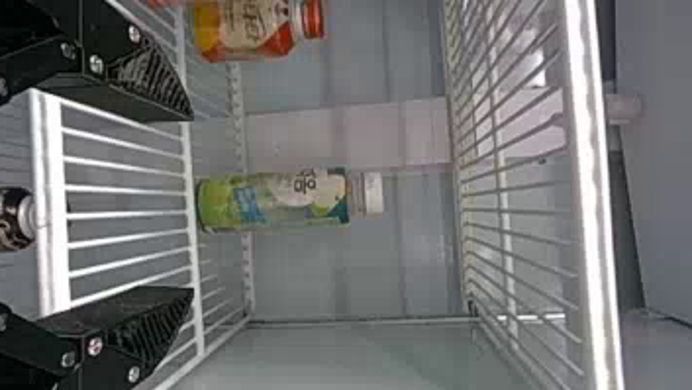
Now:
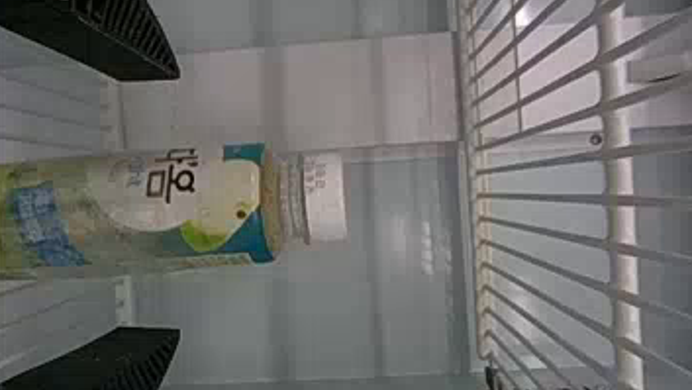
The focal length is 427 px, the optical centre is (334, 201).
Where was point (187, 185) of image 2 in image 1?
[312, 186]
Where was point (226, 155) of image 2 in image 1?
[329, 172]
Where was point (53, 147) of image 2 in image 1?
[210, 169]
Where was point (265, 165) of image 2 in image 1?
[347, 177]
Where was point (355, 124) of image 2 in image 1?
[388, 153]
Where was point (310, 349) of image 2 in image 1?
[360, 294]
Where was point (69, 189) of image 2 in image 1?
[260, 188]
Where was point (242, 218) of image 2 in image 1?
[337, 200]
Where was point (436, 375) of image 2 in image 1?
[440, 310]
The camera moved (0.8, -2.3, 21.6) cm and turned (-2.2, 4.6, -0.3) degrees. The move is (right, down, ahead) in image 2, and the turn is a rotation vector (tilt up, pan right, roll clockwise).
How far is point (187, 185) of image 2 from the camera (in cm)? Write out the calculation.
Match in image 1: (312, 186)
Lens distortion: small
Corrected for the turn = (312, 186) rotated by (2.2, -4.6, 0.3) degrees = (277, 169)
Parallax in x = 277 - 187 = 90 px
Pixels from centre = 277 - 334 = -57 px
Depth = (focal length · move right - pixels from centre · move ahead) / parallax = (427 · 0.8 - (-57) · 21.6) / 90 = (341.6 - (-1231.2)) / 90 = 1572.8 / 90 = 17.5 cm
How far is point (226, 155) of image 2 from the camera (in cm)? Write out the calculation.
Match in image 1: (329, 172)
Lens distortion: small
Corrected for the turn = (329, 172) rotated by (2.2, -4.6, 0.3) degrees = (295, 155)
Parallax in x = 295 - 226 = 69 px
Pixels from centre = 295 - 334 = -39 px
Depth = (focal length · move right - pixels from centre · move ahead) / parallax = (427 · 0.8 - (-39) · 21.6) / 69 = (341.6 - (-842.4)) / 69 = 1184 / 69 = 17.2 cm
